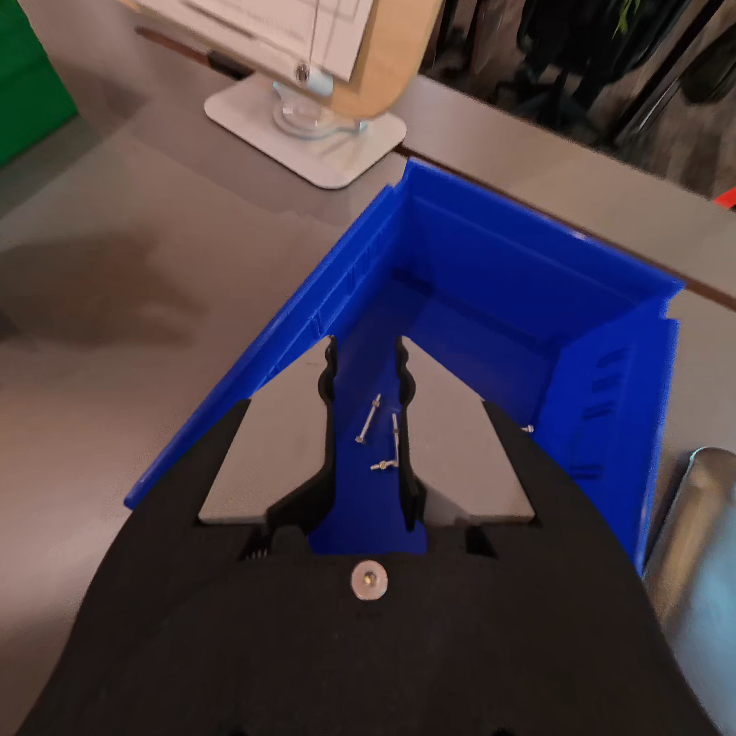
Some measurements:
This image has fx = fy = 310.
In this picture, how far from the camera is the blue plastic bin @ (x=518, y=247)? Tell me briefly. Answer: Around 24.4 centimetres.
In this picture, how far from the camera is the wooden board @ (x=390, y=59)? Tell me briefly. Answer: Around 22.8 centimetres.
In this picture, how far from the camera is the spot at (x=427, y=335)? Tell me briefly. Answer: Around 29.2 centimetres.
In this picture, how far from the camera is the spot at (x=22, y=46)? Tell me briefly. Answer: Around 30.6 centimetres.
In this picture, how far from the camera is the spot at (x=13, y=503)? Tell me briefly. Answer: Around 21.6 centimetres.
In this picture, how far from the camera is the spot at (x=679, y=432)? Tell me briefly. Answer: Around 27.8 centimetres.
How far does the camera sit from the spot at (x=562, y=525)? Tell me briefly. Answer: Approximately 6.2 centimetres.
